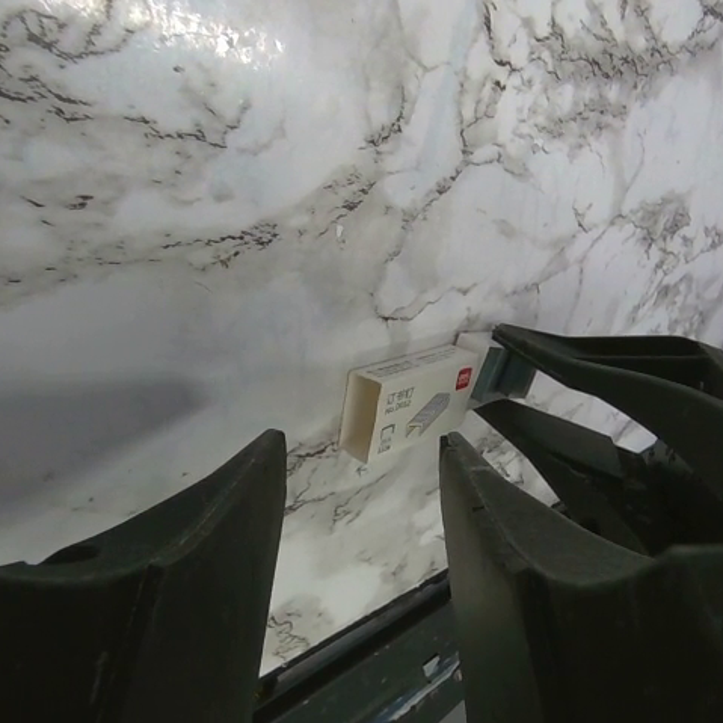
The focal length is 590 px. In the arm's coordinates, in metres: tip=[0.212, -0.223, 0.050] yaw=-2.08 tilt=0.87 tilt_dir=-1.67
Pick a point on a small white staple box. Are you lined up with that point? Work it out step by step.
Small white staple box: at (405, 400)
Spot straight below the gripper: (267, 387)
Gap right in the picture ≈ 0.043 m
Gap up in the picture ≈ -0.020 m
Picture right, in the arm's axes = (cos(yaw), sin(yaw)) = (cos(-2.08), sin(-2.08)) = (-0.487, -0.873)
Picture up, in the arm's axes = (-sin(yaw), cos(yaw)) = (0.873, -0.487)
Move = gap right * picture right + gap up * picture up = 0.043 * (-0.487, -0.873) + (-0.020) * (0.873, -0.487) = (-0.038, -0.028) m
Target = tip + move = (0.212, -0.223) + (-0.038, -0.028) = (0.174, -0.251) m
Distance to move = sqrt((-0.038)^2 + (-0.028)^2) = 0.047 m
Lined up (within 0.02 m)? 0.047 >= 0.02, so no
